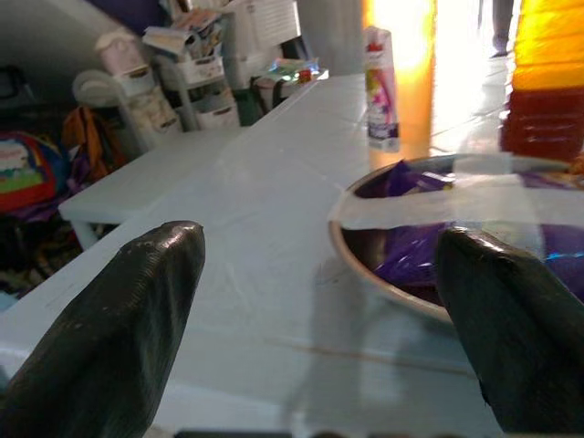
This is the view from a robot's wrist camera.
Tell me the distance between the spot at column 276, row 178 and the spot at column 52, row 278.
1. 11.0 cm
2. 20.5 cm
2. 20.5 cm
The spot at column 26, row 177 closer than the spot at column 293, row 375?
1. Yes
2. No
2. No
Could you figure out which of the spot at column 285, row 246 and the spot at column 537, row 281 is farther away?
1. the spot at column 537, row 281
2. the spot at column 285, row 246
2. the spot at column 285, row 246
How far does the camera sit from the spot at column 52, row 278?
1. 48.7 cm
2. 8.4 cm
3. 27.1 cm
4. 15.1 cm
3. 27.1 cm
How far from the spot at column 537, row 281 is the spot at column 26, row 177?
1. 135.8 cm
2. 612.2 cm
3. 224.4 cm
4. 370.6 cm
1. 135.8 cm
